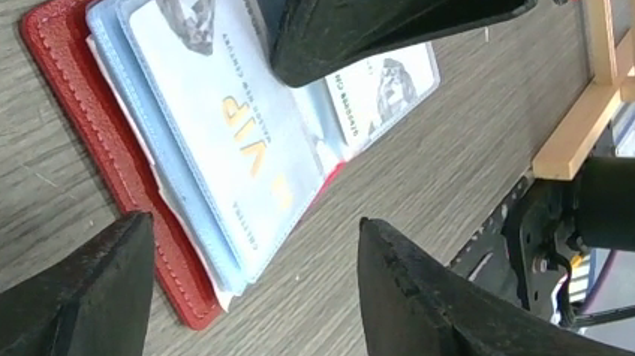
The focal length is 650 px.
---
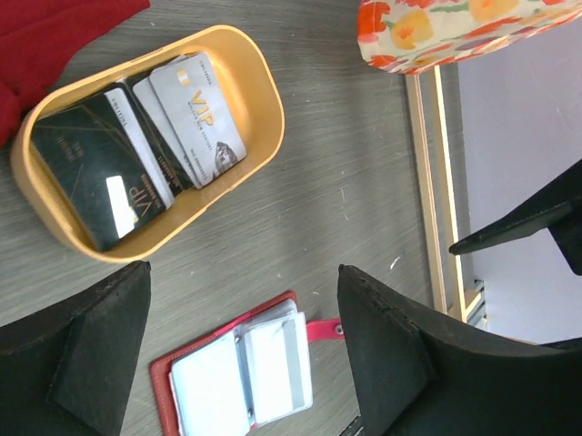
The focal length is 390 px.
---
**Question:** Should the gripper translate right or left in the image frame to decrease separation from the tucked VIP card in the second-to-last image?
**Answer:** left

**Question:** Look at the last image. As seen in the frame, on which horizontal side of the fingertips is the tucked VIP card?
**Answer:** left

